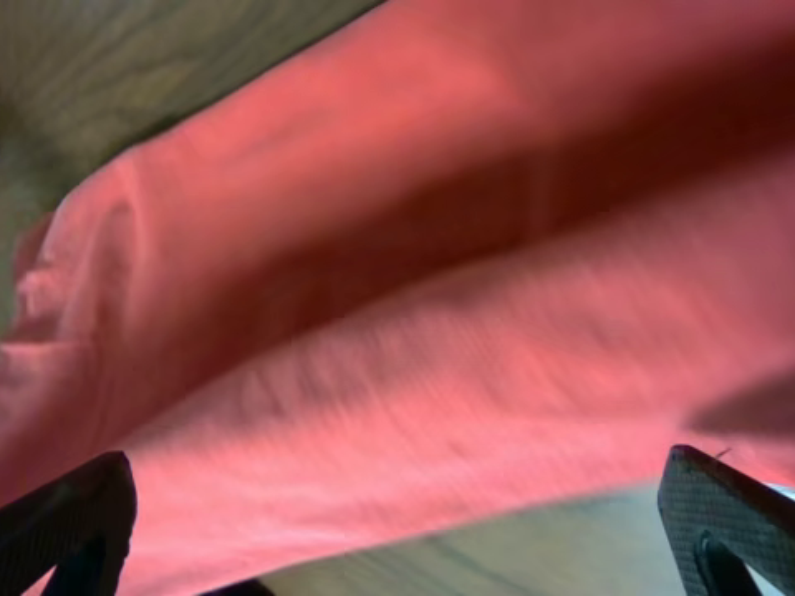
Query: Which side would I find the cloth at (520, 250) on relative to my fingers, left or right?
Result: Right.
Query: How far ahead of the fingertips, along the gripper's axis, is the cloth at (520, 250)? [centimeters]
Result: 6.2 cm.
Query: Homework: in the wrist camera image, how far above or below the gripper axis is the cloth at (520, 250)? [centimeters]
Result: 2.3 cm up.
